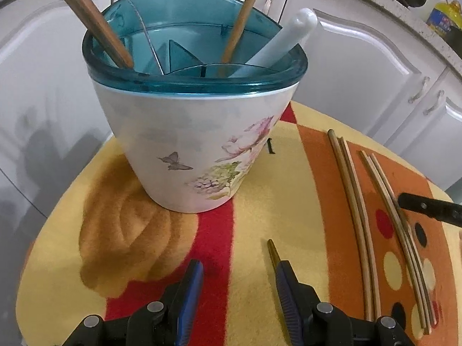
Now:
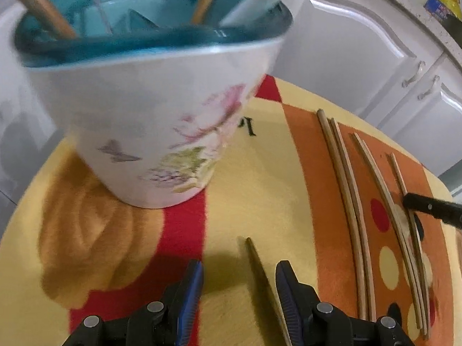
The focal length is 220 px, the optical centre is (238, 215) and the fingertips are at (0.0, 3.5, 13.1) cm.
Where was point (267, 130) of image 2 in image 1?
[283, 148]
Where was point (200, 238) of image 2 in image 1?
[228, 239]
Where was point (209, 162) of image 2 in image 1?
[241, 174]
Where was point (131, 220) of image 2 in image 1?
[169, 222]
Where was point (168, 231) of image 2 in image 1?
[201, 232]
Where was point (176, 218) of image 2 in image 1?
[208, 222]
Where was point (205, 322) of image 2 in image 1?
[231, 310]
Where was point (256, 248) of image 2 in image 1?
[276, 248]
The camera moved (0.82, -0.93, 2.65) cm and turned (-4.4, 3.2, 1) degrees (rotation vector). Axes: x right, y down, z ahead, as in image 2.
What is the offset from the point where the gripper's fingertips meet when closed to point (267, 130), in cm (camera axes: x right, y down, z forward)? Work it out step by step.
In image 1: (283, 148)
Lens distortion: small
Corrected for the turn = (283, 148) rotated by (4.4, -3.2, -1) degrees = (270, 129)
Shift in x = 270 - 267 = 3 px, too small to triangulate
Estimated depth ≈ 19.3 cm
Right of the camera ≈ 2.7 cm
Down from the camera ≈ -7.9 cm
Offset = (right, down, depth) - fingertips = (2.7, -7.9, 19.3) - (0.0, 3.5, 13.1) = (2.7, -11.4, 6.2) cm
Between the fingers? no
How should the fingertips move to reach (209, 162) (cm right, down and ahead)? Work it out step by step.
In image 1: (241, 174)
Lens distortion: small
Corrected for the turn = (241, 174) rotated by (4.4, -3.2, -1) degrees = (228, 156)
Shift in x = 228 - 209 = 19 px
Pixels from centre = 228 - 238 = -10 px
Depth = (focal length * move right - pixels from centre * move ahead) / shift = (220 * 0.82 - (-10) * 2.65) / 19 = (180.4 - (-26.5)) / 19 = 206.9 / 19 = 10.9 cm
Right of the camera = (x - centre x) * depth / focal length = (209 - 238) * 10.9 / 220 = -1.4 cm
Down from the camera = (y - centre y) * depth / focal length = (162 - 215) * 10.9 / 220 = -2.6 cm
Offset = (right, down, depth) - fingertips = (-1.4, -2.6, 10.9) - (0.0, 3.5, 13.1) = (-1.4, -6.1, -2.2) cm
Between the fingers? no
